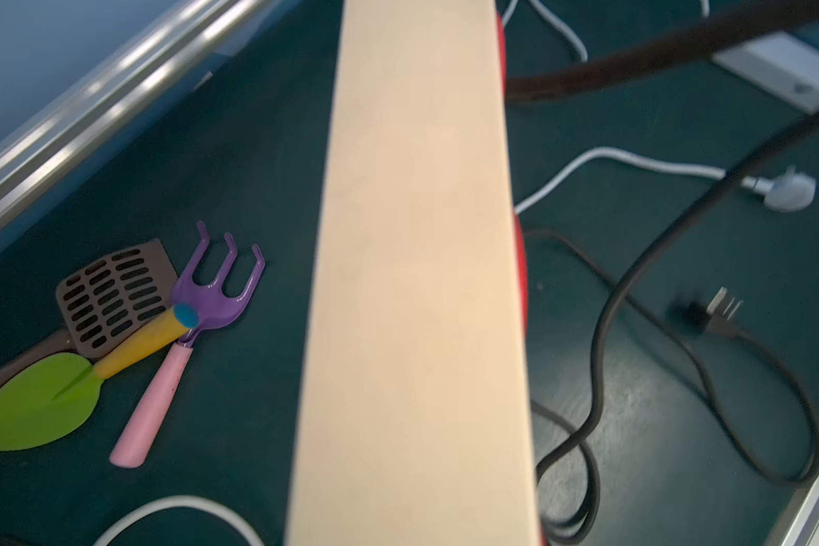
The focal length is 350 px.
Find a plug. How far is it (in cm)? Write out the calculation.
Position in the image: (709, 317)
Edge pixels: (688, 304), (735, 314)
Apparent size = √((735 - 688)² + (314 - 304)²) = 48 px
True size ≈ 4.9 cm
Distance = focal length · true size / apparent size = 350 · 4.9 / 48 = 35.7 cm
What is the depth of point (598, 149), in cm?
38.8
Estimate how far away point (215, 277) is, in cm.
33.9
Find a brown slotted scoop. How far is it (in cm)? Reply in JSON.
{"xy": [114, 293], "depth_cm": 32.1}
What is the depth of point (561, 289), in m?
0.35
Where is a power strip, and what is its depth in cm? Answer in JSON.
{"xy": [799, 74], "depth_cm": 39.1}
